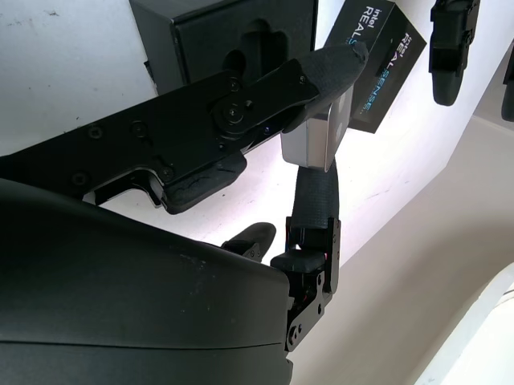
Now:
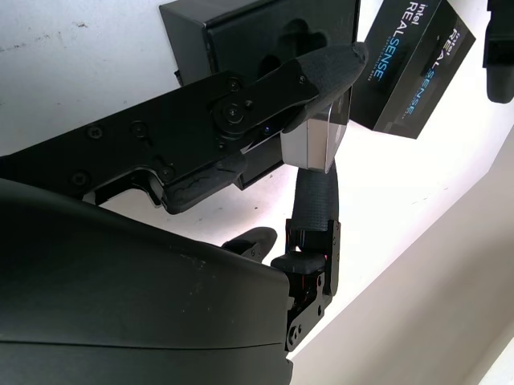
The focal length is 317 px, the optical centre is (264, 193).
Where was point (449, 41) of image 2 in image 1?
[402, 44]
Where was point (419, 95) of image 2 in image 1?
[376, 92]
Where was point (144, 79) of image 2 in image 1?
[114, 68]
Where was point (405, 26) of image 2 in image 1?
[362, 28]
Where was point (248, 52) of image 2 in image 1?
[213, 47]
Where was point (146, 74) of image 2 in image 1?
[117, 63]
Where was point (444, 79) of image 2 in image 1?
[398, 78]
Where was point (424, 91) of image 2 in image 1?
[380, 89]
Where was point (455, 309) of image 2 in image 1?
[413, 294]
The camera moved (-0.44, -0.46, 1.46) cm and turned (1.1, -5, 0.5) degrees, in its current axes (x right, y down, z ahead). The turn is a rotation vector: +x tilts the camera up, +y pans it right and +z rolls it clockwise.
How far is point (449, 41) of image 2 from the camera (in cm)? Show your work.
Same point in image 1: (402, 44)
Lens distortion: small
Without the rotation = (402, 44) rotated by (-1.1, 5, -0.5) degrees = (433, 44)
Disparity in x = 433 - 449 = -16 px
Pixels from centre = 433 - 264 = 169 px
Depth = (focal length * move right - pixels from centre * move ahead) / disparity = (317 * (-0.44) - 169 * 1.46) / (-16) = (-139.48 - 246.74) / (-16) = -386.22 / (-16) = 24.1 cm
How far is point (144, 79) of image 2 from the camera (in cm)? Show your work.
Same point in image 1: (114, 68)
Lens distortion: small
Without the rotation = (114, 68) rotated by (-1.1, 5, -0.5) degrees = (147, 80)
Disparity in x = 147 - 144 = 3 px, too small to triangulate
Estimated depth ~ 14.7 cm
